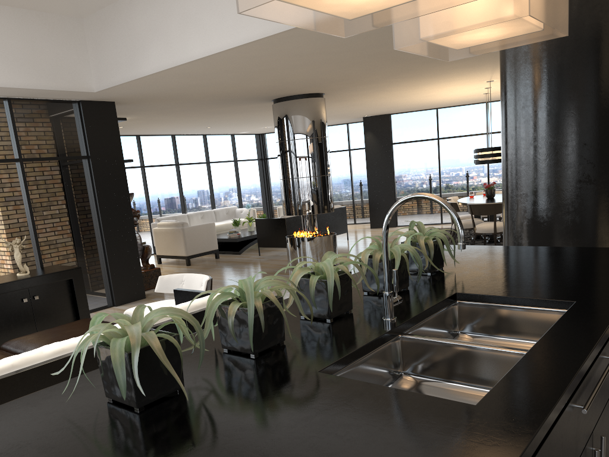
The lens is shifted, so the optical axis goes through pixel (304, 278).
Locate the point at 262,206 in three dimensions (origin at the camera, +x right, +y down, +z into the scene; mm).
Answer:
(-1214, -2103, 15205)

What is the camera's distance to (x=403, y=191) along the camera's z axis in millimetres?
12993

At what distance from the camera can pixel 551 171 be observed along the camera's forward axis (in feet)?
11.8

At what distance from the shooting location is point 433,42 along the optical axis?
2268mm

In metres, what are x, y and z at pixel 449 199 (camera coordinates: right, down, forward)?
(2.80, -1.54, 10.13)

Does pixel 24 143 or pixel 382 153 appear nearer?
pixel 24 143

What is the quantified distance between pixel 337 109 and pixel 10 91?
20.8 feet

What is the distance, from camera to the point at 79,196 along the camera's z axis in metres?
6.87

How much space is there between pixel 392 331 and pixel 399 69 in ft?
19.4

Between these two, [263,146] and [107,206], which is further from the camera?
[263,146]

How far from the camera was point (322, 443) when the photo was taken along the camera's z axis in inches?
39.8

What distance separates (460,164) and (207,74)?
26.8ft

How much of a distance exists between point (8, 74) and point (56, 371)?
4.25 m

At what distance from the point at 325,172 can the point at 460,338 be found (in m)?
6.56

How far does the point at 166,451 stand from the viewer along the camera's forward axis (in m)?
1.03

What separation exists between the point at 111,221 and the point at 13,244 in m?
1.51

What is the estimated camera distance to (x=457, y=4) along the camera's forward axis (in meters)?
1.64

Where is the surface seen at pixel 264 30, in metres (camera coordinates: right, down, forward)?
(-0.34, -2.13, 4.50)

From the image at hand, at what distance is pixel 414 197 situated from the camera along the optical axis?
5.14 ft

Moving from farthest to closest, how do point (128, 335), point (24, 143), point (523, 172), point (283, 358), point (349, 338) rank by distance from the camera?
point (24, 143) → point (523, 172) → point (349, 338) → point (283, 358) → point (128, 335)

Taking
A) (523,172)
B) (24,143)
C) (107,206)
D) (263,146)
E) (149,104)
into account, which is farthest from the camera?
(263,146)

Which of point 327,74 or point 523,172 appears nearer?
point 523,172

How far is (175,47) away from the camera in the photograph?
206 inches
